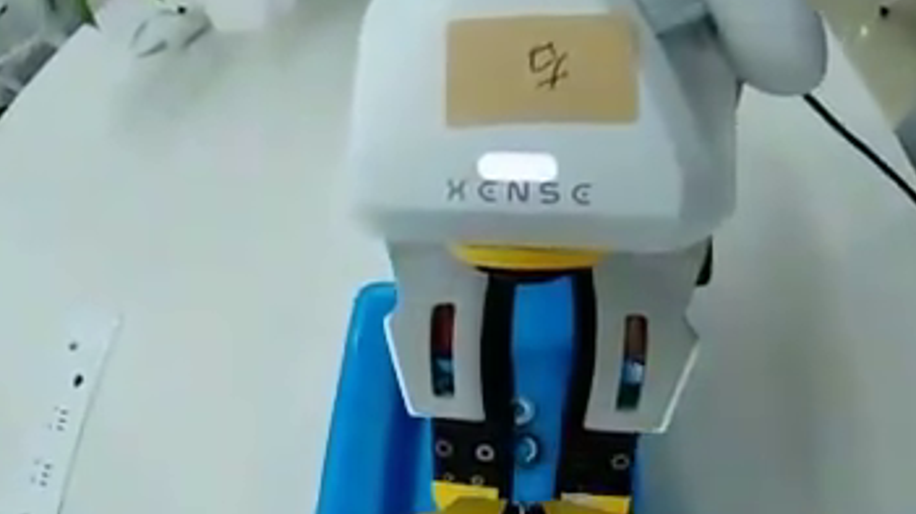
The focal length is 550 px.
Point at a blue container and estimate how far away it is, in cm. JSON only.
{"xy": [379, 460], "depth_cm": 23.5}
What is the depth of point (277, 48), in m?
0.509
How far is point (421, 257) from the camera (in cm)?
14.5
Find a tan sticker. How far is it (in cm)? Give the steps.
Position in the image: (518, 69)
Edges: (446, 71), (634, 68)
Span in the image = √((634 − 446)² + (71 − 68)²) = 188 px
Physical span ≈ 2.5 cm
Distance from the camera = focal length × physical span ÷ span in the image = 550 × 2.5 ÷ 188 = 7.3 cm
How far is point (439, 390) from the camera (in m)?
0.154
